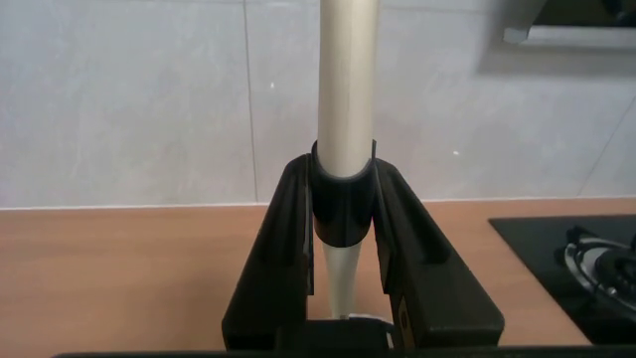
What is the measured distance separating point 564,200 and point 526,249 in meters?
0.281

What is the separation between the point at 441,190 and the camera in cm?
74.8

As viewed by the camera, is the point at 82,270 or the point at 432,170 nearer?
the point at 82,270

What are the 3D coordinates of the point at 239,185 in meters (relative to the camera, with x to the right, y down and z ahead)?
(-0.168, 0.006, 0.692)

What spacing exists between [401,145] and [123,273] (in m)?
0.556

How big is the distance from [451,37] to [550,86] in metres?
0.242

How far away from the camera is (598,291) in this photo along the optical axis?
553 millimetres

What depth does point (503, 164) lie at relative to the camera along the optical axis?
72.1 cm

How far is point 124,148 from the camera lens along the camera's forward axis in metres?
0.620

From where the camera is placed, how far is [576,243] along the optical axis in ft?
2.124

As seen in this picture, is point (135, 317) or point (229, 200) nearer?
point (135, 317)

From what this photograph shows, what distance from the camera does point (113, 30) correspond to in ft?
1.653

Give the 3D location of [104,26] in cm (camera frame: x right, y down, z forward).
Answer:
(-33.6, -24.6, 49.9)

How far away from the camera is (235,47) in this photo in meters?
0.534

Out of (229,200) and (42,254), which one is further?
(229,200)

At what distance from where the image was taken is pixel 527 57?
0.586 metres

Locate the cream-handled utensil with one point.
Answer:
(346,89)

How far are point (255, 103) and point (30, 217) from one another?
1.545 feet
